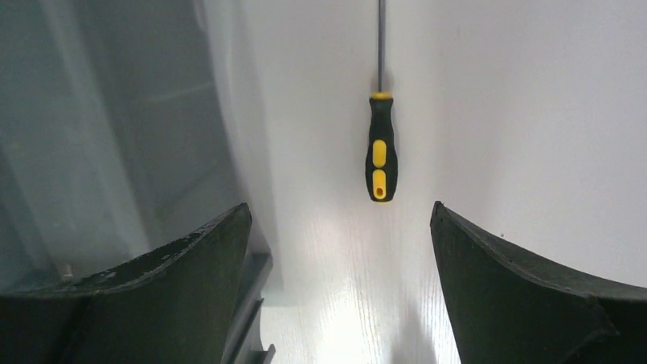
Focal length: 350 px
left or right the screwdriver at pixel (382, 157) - Right
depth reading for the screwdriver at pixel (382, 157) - 31.1 cm
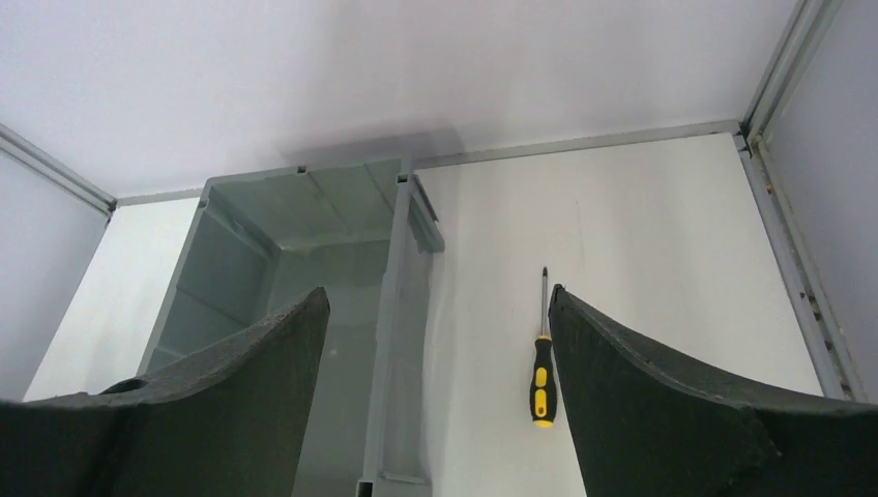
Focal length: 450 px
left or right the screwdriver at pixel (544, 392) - Right
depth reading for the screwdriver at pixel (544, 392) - 49.1 cm
